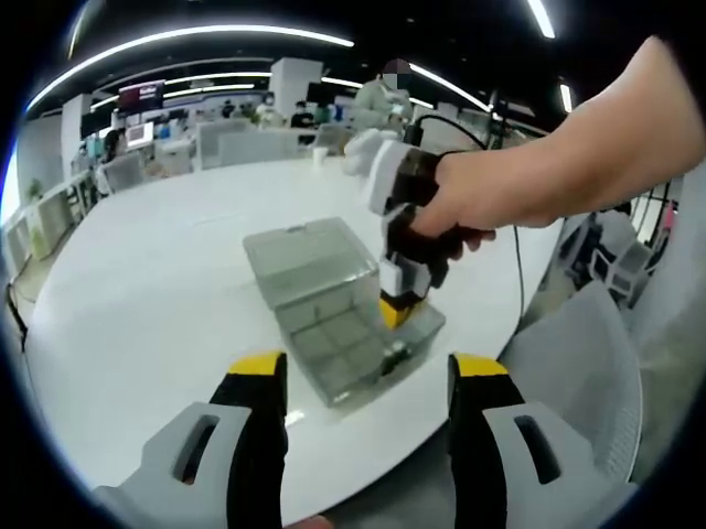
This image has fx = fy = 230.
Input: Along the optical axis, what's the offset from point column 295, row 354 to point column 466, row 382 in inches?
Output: -6.5 in
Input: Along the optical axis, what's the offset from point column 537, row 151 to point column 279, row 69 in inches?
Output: 122.0 in
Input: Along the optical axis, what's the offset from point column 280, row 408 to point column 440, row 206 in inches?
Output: 3.2 in
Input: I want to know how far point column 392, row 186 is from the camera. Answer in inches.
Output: 6.8 in
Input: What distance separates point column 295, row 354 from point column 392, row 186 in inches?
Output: 8.0 in
